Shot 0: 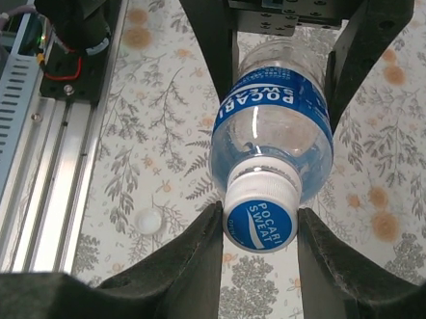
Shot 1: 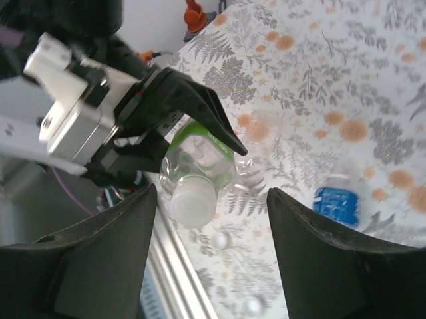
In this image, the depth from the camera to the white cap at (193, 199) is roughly 17.7 cm.
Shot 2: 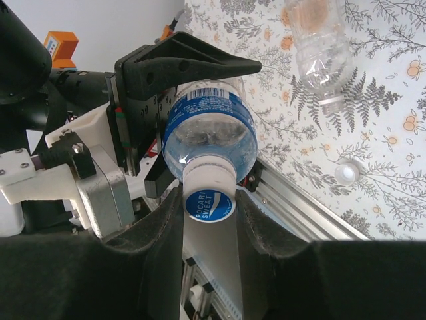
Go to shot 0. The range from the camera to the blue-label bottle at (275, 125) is 16.8 cm.
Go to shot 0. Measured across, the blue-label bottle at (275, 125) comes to 5.8 cm.
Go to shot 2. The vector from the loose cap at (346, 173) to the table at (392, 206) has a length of 6.8 cm.
